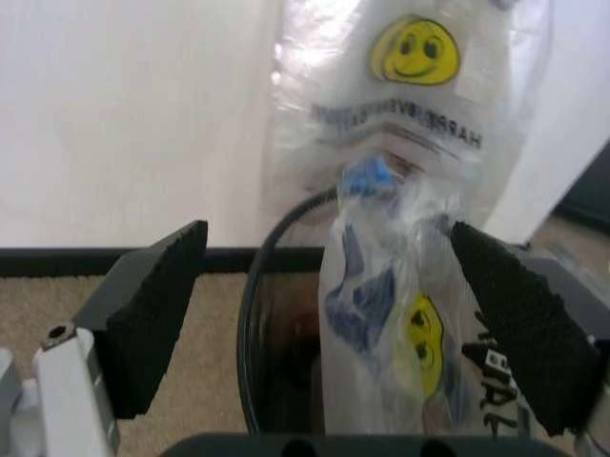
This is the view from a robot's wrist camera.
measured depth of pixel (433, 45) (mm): 369
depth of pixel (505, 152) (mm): 376
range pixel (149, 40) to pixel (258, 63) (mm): 121
